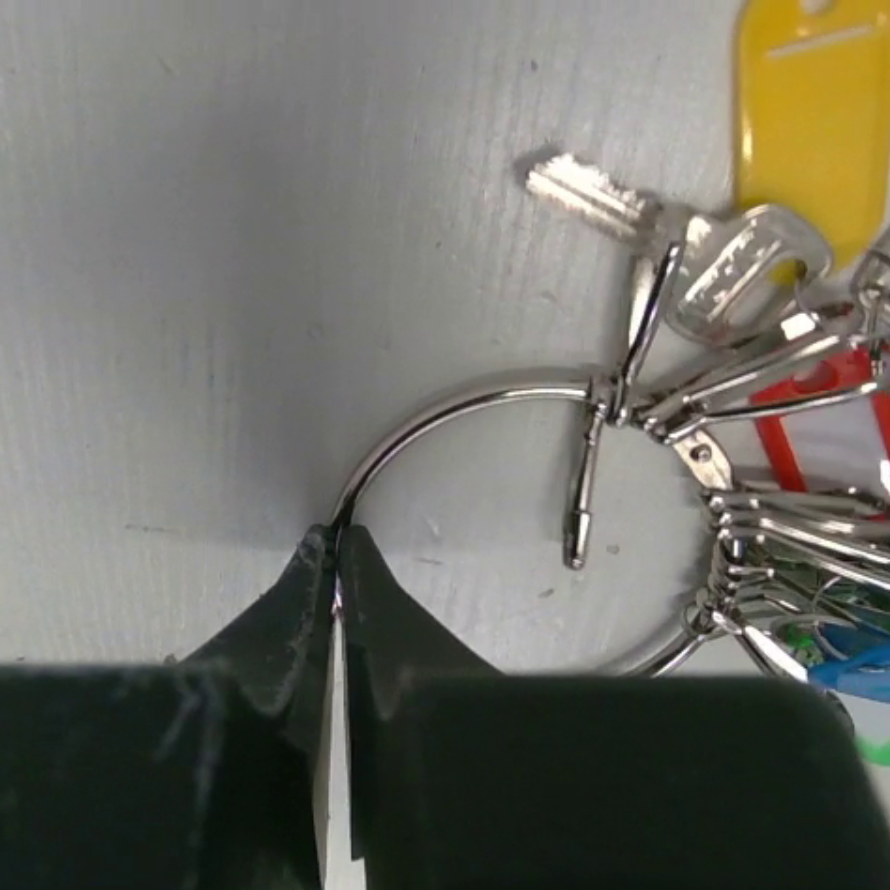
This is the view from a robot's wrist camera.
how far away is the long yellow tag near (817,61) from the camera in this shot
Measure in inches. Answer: 4.2
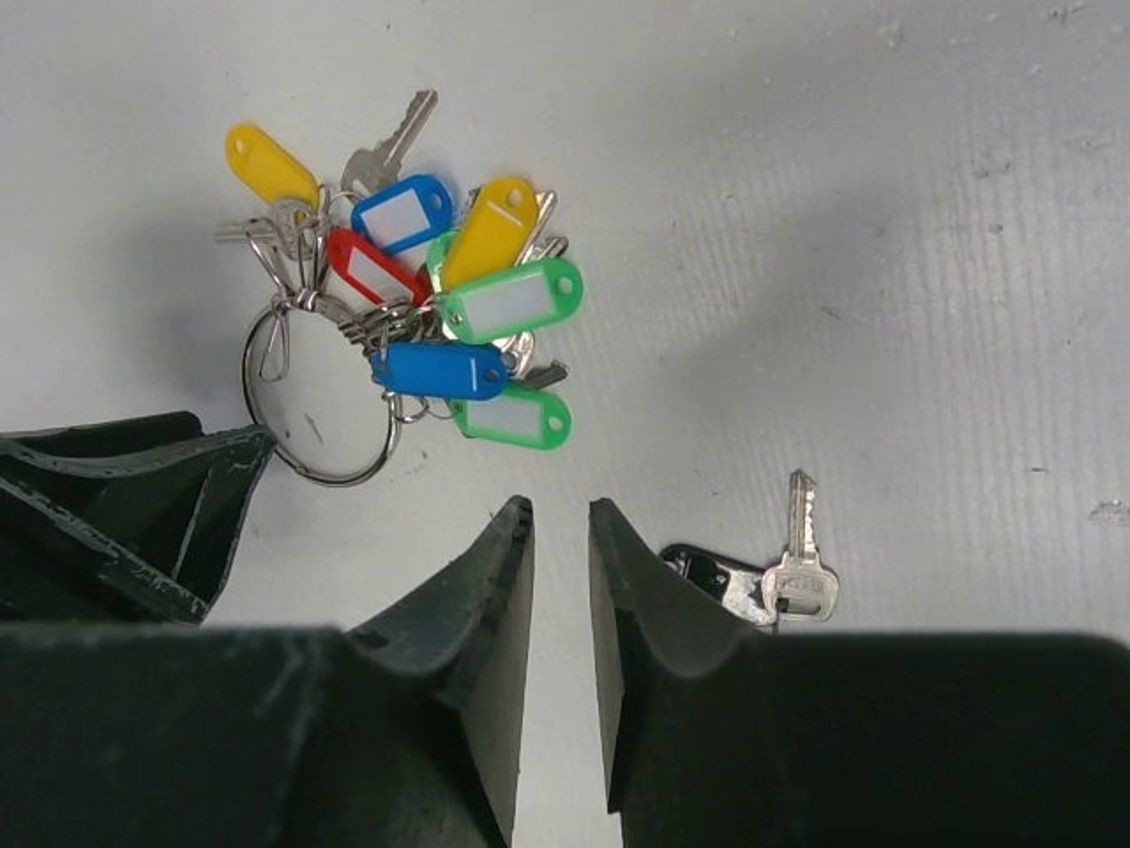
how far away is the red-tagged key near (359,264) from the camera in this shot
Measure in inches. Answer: 10.3
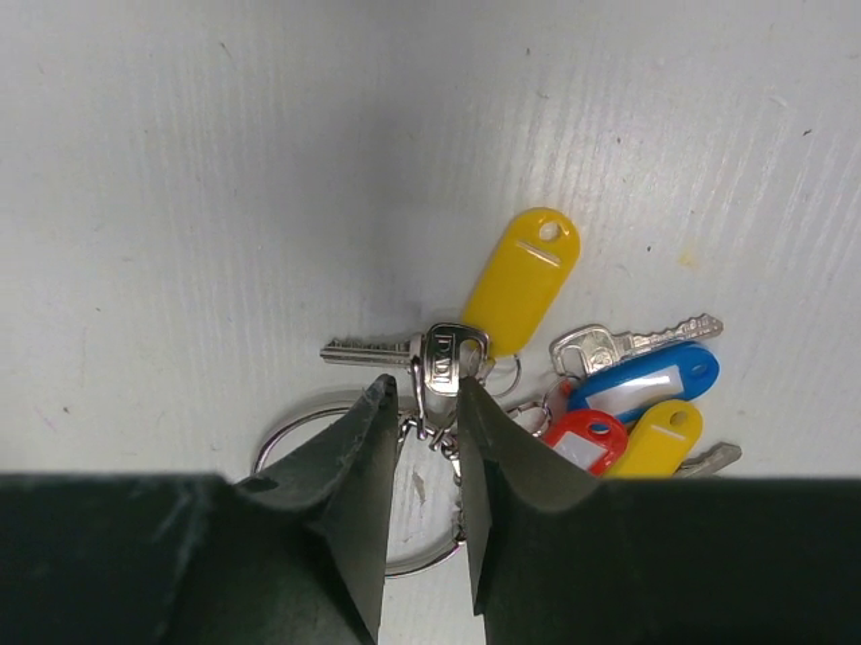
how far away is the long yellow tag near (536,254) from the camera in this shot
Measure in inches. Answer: 6.0
